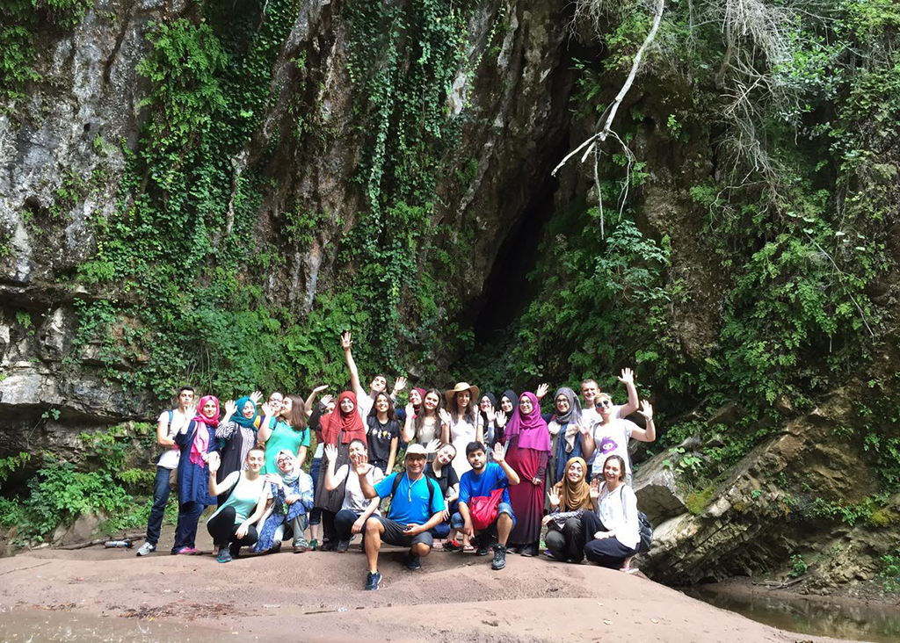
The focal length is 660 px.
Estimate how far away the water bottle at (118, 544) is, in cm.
828.1
